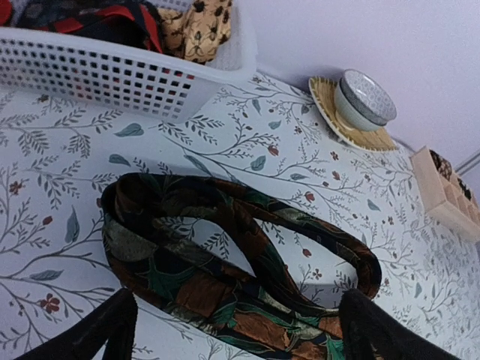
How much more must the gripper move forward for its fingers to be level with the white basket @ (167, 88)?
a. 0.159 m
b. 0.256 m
a. 0.159 m
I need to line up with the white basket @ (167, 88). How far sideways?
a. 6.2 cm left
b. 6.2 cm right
a. 6.2 cm left
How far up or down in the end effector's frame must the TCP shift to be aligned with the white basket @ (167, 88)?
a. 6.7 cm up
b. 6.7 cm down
a. 6.7 cm up
